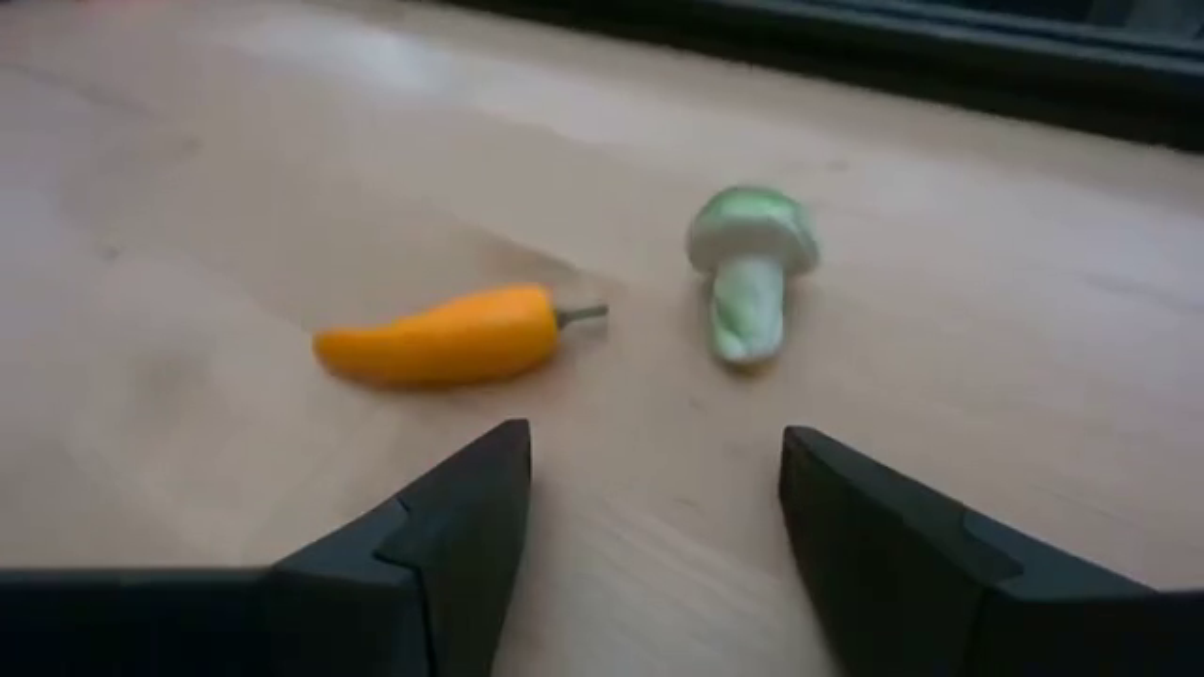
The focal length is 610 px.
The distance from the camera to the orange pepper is 115 millimetres.
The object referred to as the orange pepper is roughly 56 millimetres long.
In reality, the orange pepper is 17 millimetres wide.
